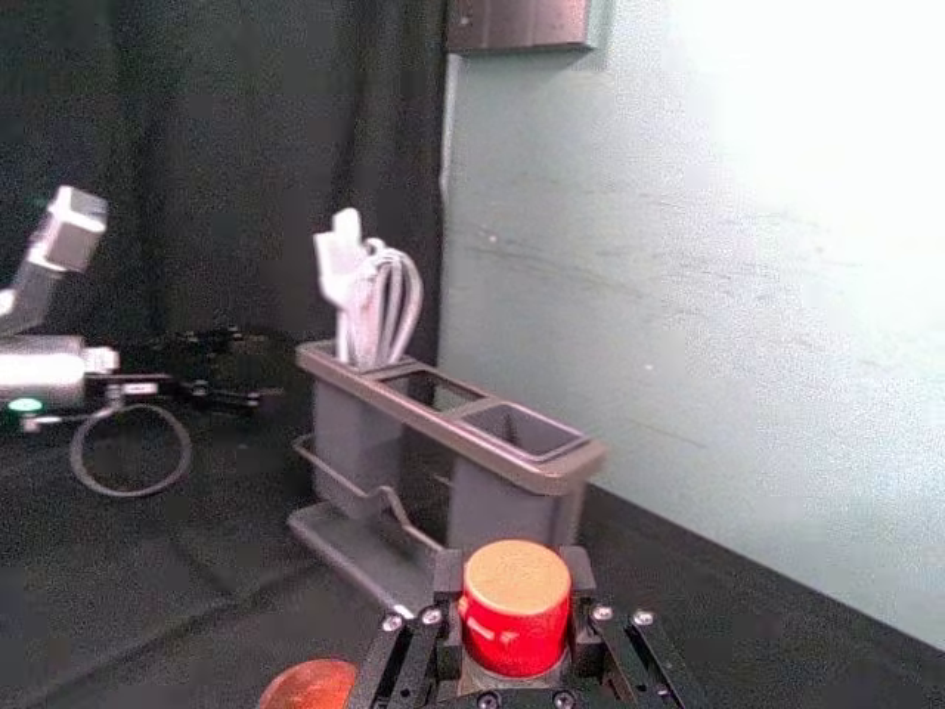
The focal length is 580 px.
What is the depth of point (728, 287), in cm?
78.1
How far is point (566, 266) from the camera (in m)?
0.94
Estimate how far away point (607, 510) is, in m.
0.57
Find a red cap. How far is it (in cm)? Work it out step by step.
Location: (516, 609)
Edge pixels: (509, 676), (519, 539)
Size in pixels = sqrt((519 - 509)^2 + (676 - 539)^2) = 137 px
Actual size ≈ 3.0 cm
Distance from the camera = focal length * actual size / size in pixels = 580 * 3.0 / 137 = 12.7 cm
